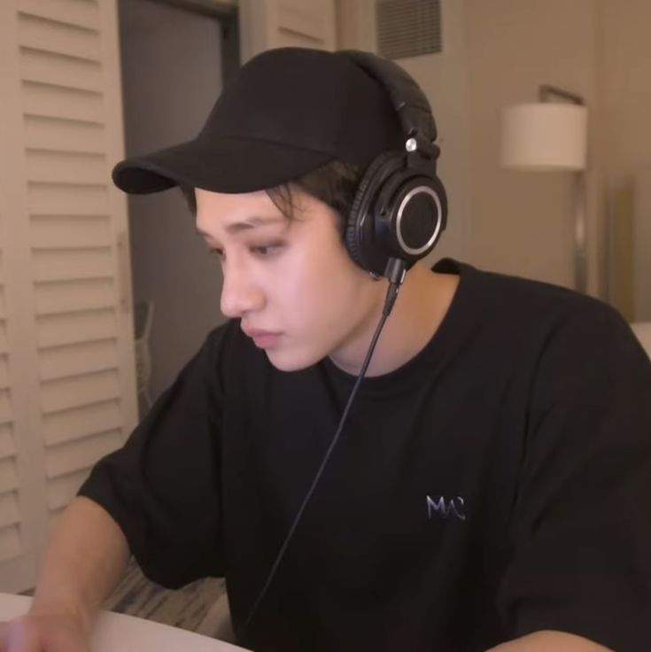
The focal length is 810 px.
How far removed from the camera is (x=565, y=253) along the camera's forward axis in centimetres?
271

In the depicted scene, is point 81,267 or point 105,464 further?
point 81,267

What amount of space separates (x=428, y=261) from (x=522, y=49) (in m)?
0.76

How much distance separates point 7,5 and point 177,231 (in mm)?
1154

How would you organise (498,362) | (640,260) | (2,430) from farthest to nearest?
(640,260)
(2,430)
(498,362)

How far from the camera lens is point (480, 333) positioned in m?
0.89

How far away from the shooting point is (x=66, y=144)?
6.19 feet

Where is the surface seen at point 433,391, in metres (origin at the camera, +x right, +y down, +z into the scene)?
(0.12, 0.07, 0.89)

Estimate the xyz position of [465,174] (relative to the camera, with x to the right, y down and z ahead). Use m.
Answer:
(0.47, -0.51, 2.71)

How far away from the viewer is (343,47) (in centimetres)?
279

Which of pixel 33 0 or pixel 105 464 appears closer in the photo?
pixel 105 464

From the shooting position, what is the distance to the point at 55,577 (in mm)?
800

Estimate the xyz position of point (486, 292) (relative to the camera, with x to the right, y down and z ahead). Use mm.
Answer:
(182, -37, 917)

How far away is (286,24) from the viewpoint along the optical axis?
2.43 meters

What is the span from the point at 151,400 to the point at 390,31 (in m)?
1.51

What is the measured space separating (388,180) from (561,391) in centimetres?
27

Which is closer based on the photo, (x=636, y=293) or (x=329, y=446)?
(x=329, y=446)

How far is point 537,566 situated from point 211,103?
7.36 ft

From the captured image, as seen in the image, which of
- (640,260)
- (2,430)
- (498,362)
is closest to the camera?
(498,362)

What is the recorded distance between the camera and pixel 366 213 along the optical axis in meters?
0.78

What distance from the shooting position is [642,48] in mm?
2619

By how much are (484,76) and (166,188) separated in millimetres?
2064

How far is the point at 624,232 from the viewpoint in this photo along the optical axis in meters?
2.71
